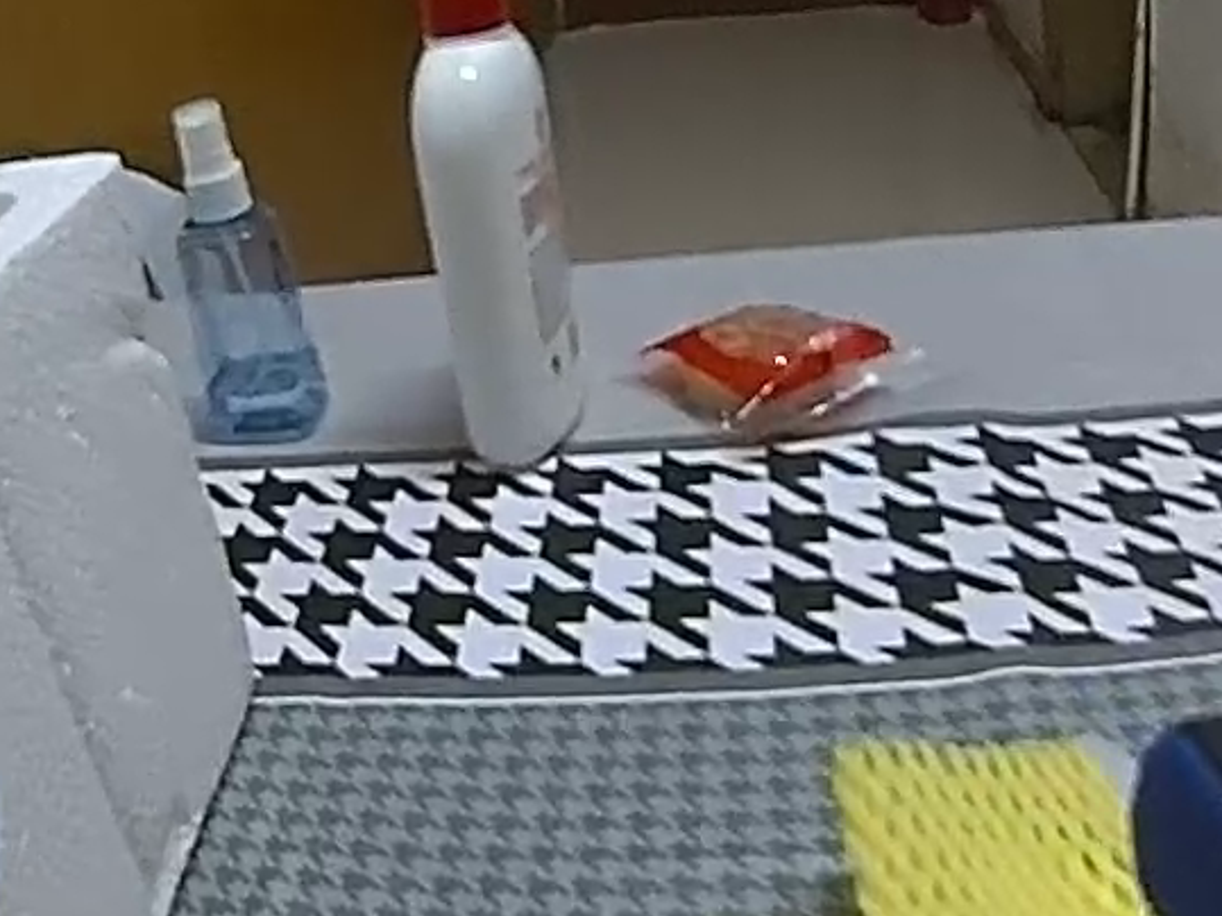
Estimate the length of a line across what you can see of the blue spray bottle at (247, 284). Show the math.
Real size: about 12.3 cm
Edge pixels: (228, 122), (267, 444)
Size in the image = sqrt((267 - 228)^2 + (444 - 122)^2) = 324 px
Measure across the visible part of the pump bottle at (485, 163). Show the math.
Real size: about 4.6 cm
Edge pixels: (415, 178), (553, 150)
Size in the image = sqrt((553 - 415)^2 + (178 - 150)^2) = 141 px
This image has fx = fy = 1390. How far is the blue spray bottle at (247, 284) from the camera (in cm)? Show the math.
Distance = focal length * real size / size in the image = 1390 * 12.3 / 324 = 52.8 cm
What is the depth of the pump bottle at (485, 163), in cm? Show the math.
Distance = focal length * real size / size in the image = 1390 * 4.6 / 141 = 45.3 cm
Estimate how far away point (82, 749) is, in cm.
27.4
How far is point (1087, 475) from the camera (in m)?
0.43
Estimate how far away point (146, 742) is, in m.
0.30
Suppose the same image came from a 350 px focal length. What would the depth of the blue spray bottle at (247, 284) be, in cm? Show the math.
Distance = focal length * real size / size in the image = 350 * 12.3 / 324 = 13.3 cm
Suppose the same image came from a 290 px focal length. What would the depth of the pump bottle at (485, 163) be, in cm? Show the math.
Distance = focal length * real size / size in the image = 290 * 4.6 / 141 = 9.5 cm
